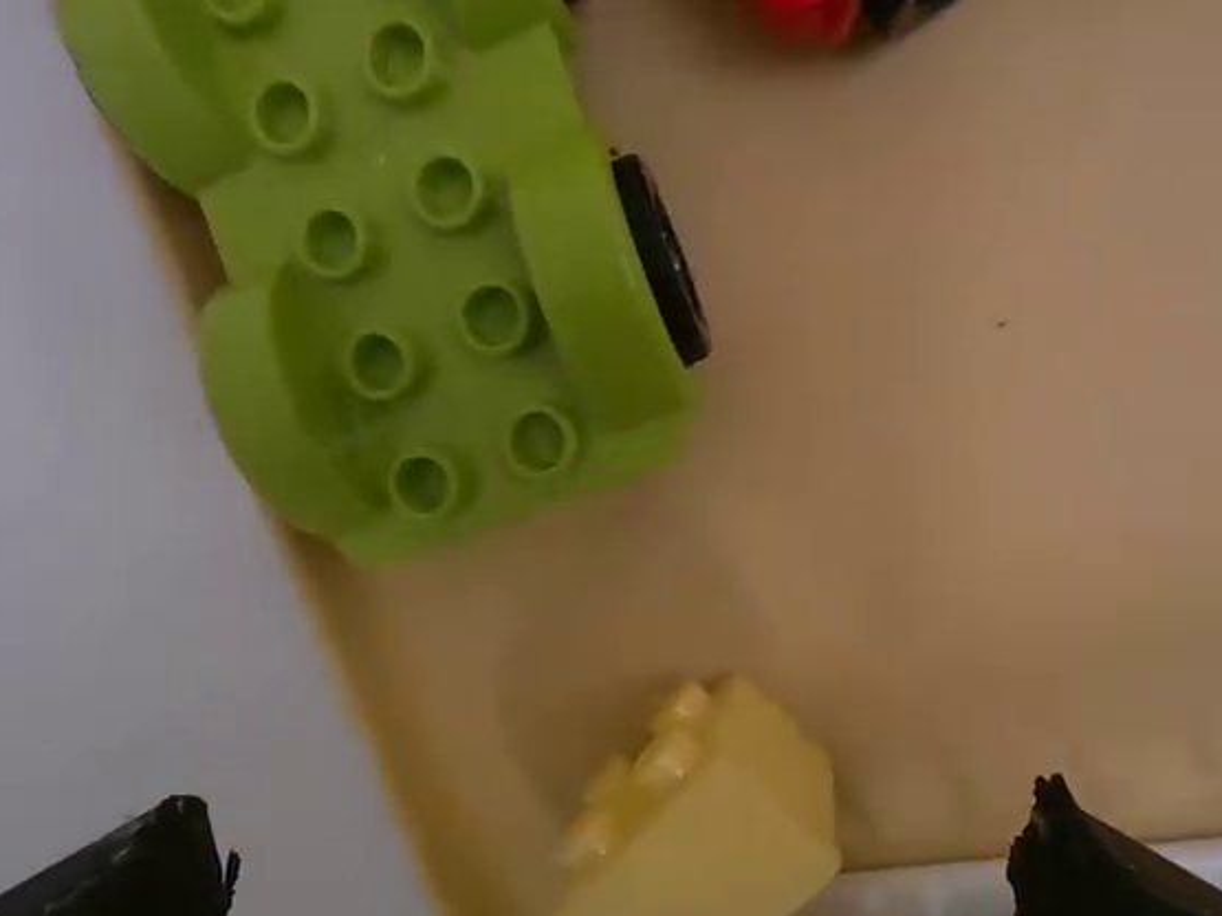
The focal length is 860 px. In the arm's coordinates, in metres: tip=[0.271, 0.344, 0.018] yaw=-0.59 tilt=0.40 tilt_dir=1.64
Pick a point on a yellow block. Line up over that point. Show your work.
Yellow block: pixel (710, 884)
Spot straight below the gripper: (656, 762)
Offset right in the picture ≈ 0.009 m
Offset up in the picture ≈ -0.015 m
Picture right, in the arm's axes = (cos(yaw), sin(yaw)) = (cos(-0.59), sin(-0.59)) = (0.831, -0.556)
Picture up, in the arm's axes = (-sin(yaw), cos(yaw)) = (0.556, 0.831)
Move = offset right · picture right + offset up · picture up = 0.009 · (0.831, -0.556) + (-0.015) · (0.556, 0.831) = (-0.001, -0.017) m
Goal = tip + move = (0.271, 0.344) + (-0.001, -0.017) = (0.270, 0.327) m
Length of the move = √((-0.001)² + (-0.017)²) = 0.017 m
Lined up before moving (within 0.02 m)? 0.017 < 0.02, so yes
